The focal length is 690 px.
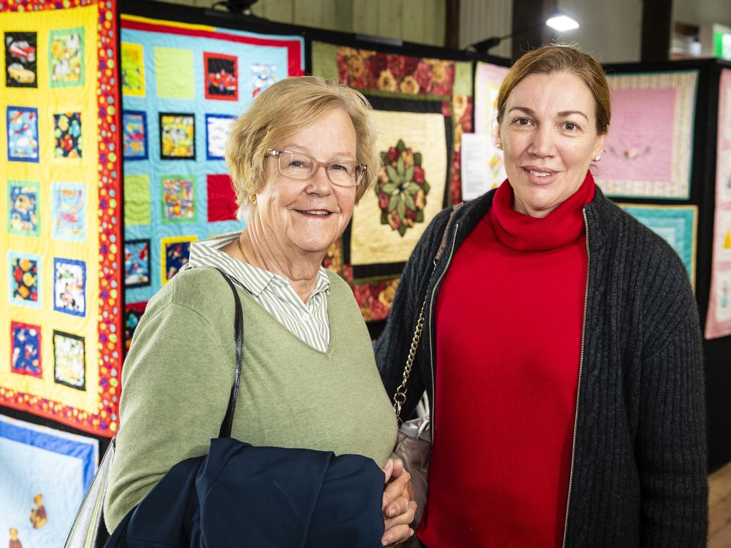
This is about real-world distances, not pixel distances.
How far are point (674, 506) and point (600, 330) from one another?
385 millimetres

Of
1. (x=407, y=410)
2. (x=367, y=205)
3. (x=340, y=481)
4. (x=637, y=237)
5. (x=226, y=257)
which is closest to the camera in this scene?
(x=340, y=481)

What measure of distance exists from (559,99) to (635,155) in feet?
8.99

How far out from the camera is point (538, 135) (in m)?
1.56

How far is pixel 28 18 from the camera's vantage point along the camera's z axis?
2.30 metres

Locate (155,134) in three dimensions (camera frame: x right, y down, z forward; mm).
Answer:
(-755, -501, 2475)

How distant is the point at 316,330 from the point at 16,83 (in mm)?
1656

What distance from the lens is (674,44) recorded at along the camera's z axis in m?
6.57

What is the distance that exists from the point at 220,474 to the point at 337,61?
253 centimetres

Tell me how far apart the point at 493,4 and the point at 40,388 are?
441cm

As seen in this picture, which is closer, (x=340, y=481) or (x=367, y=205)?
(x=340, y=481)

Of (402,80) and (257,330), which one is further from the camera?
(402,80)

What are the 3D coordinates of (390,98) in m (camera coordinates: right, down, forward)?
(0.12, -0.87, 3.43)

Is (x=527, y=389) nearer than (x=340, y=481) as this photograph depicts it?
No

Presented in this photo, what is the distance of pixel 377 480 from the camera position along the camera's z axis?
3.46 ft

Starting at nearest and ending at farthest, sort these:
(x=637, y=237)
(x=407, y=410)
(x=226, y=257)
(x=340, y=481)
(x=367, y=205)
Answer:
(x=340, y=481) < (x=226, y=257) < (x=637, y=237) < (x=407, y=410) < (x=367, y=205)

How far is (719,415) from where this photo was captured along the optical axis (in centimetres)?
416

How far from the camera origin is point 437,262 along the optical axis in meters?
1.75

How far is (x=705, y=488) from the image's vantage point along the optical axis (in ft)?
4.66

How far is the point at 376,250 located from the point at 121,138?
60.2 inches

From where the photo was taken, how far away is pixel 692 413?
1.39 m

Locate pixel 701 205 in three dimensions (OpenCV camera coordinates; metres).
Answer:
(1.84, -0.37, 3.78)

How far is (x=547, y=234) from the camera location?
1557 millimetres
